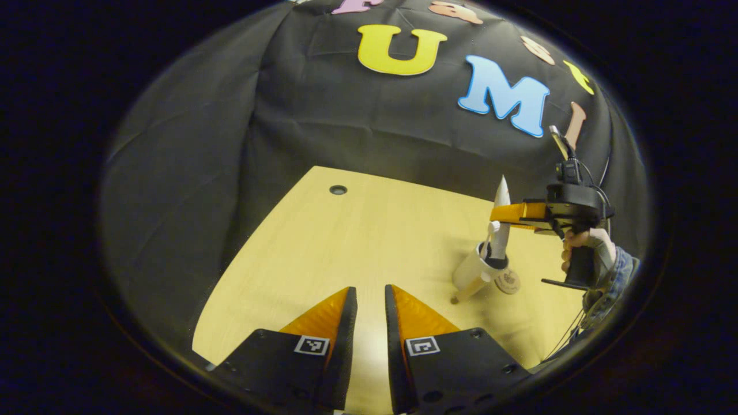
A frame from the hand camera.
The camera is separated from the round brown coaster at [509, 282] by 31.8 cm.
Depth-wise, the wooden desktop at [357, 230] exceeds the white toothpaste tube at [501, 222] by 17.2 cm.
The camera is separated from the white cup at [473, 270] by 28.5 cm.
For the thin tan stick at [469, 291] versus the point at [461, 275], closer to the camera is the thin tan stick at [469, 291].
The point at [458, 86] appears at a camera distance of 46.2 cm.
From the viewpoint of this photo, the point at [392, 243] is 40.3 cm away.
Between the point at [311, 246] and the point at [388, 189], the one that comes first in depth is the point at [311, 246].
